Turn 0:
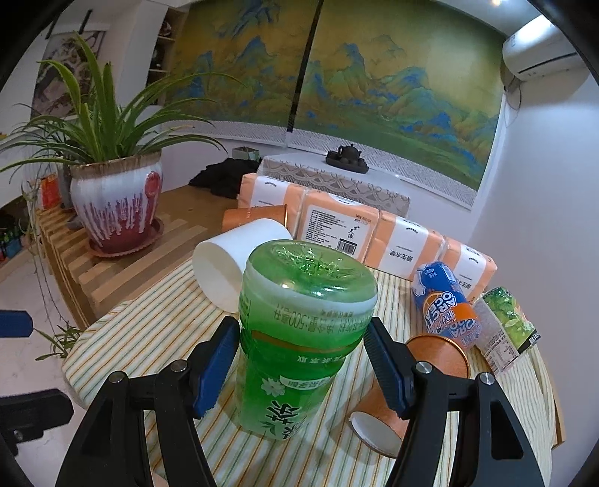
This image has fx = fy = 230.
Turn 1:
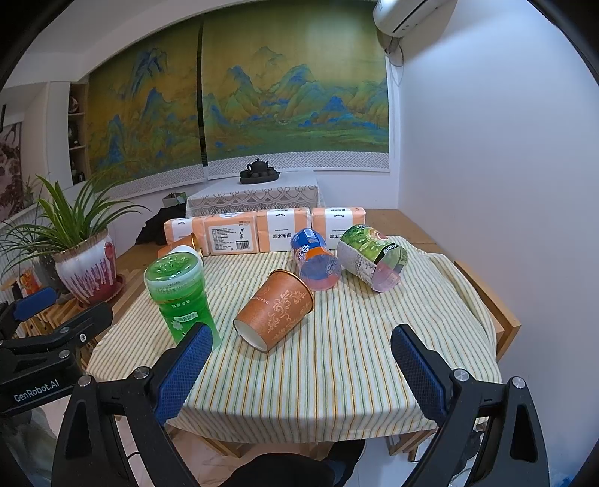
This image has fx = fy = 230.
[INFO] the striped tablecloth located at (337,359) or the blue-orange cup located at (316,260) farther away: The blue-orange cup
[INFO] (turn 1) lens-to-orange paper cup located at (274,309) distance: 0.253 metres
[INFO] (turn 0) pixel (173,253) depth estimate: 0.328 metres
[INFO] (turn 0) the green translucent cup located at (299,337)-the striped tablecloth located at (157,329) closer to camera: The green translucent cup
